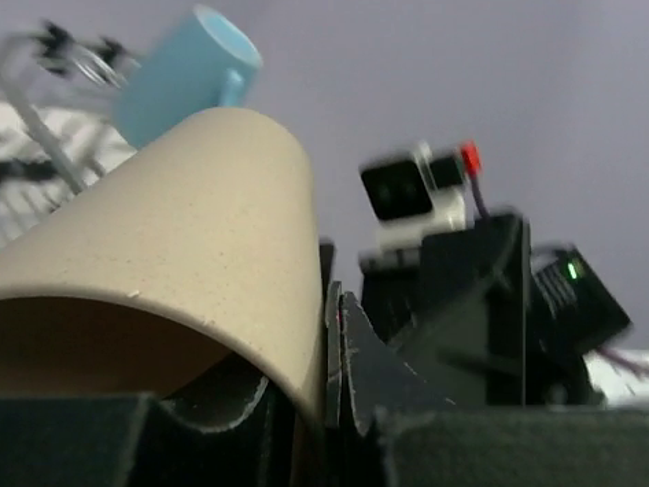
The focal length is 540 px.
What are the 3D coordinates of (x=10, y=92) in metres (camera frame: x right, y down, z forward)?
(-0.238, -0.115, 0.410)

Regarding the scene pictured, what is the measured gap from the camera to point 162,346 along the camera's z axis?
151mm

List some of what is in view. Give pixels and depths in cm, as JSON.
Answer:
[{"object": "beige cup", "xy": [172, 221], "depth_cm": 10.8}]

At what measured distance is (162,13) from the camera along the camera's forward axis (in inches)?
32.06

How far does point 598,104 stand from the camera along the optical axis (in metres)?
0.741

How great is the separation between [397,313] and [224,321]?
0.720 ft

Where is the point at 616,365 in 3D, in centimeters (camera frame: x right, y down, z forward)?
(23.3, 9.7, 41.6)

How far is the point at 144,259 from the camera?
93mm

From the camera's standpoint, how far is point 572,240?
77.6cm

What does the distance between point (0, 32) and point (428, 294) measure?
671 mm

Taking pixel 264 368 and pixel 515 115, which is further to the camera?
pixel 515 115

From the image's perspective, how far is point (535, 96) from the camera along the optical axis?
77.8 centimetres

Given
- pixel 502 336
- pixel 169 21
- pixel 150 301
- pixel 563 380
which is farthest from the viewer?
pixel 169 21

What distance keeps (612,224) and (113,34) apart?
0.776m

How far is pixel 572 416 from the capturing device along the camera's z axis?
0.117ft

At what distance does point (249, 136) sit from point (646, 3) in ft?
2.495

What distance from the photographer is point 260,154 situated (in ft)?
0.543

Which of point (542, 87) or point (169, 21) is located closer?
point (542, 87)
